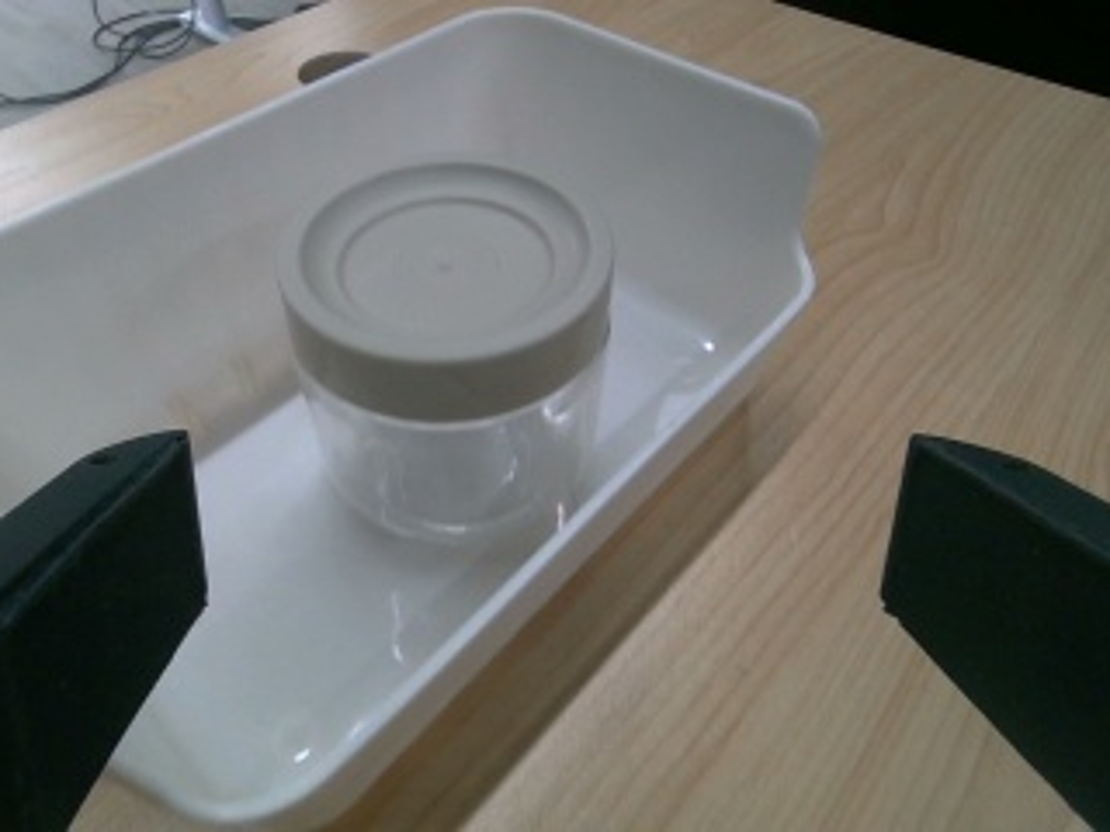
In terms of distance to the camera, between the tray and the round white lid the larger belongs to the tray.
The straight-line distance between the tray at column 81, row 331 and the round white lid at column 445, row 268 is 10.7 centimeters.
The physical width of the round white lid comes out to 7.2 centimeters.
